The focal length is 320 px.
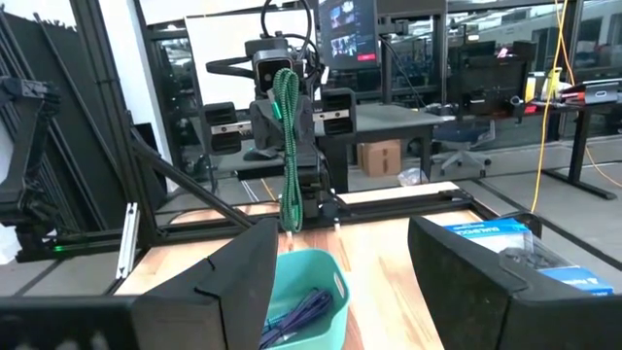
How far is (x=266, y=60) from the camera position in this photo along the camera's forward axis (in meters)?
0.39

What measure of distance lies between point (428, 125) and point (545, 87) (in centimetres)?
201.0

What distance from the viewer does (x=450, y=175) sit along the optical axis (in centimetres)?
320.5

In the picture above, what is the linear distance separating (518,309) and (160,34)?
3973 mm

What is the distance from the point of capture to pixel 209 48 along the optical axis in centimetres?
285.1

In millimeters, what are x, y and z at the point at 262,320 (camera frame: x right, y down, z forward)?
(-15, 40, 86)

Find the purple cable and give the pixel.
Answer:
(303, 313)

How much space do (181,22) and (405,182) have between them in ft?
9.26

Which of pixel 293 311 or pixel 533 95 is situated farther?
pixel 533 95

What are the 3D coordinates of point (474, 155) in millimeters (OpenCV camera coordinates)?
(1714, -204, 3378)

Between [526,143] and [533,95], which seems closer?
[533,95]

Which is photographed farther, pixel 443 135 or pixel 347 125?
pixel 443 135

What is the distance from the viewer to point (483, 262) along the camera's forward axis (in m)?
0.07

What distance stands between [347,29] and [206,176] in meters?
2.98

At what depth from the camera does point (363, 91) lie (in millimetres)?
3430

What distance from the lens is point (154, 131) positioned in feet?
11.15

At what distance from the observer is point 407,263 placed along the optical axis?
53.9 centimetres

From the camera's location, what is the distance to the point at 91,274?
609 mm
